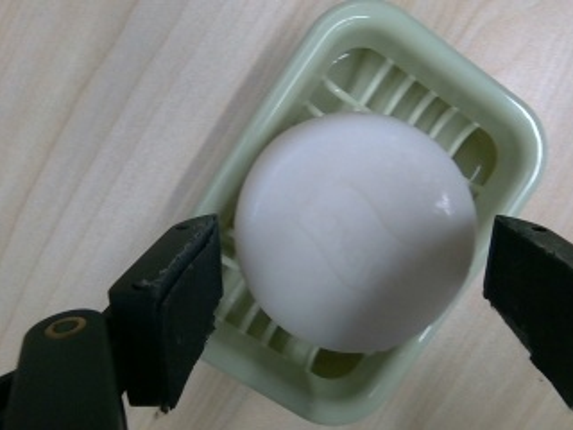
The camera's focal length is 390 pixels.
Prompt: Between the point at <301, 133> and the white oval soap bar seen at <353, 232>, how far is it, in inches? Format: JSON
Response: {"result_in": 1.1}

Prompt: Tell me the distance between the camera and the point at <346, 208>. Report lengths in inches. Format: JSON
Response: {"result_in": 3.8}

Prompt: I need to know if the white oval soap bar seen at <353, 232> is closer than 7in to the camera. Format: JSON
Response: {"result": true}

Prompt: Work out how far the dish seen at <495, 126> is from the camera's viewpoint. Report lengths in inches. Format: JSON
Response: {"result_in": 4.7}

